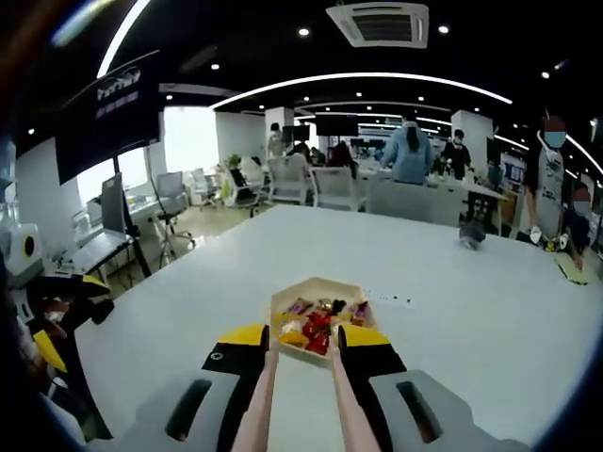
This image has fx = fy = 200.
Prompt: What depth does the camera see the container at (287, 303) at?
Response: 41 centimetres.

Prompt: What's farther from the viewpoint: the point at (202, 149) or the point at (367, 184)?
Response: The point at (202, 149).

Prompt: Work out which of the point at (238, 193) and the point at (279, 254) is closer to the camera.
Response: The point at (279, 254).

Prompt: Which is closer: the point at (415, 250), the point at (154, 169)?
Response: The point at (415, 250).

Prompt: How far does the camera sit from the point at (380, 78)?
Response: 321 centimetres.

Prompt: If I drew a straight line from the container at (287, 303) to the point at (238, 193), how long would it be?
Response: 212 centimetres.

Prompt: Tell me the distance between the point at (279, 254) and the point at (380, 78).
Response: 469 centimetres.

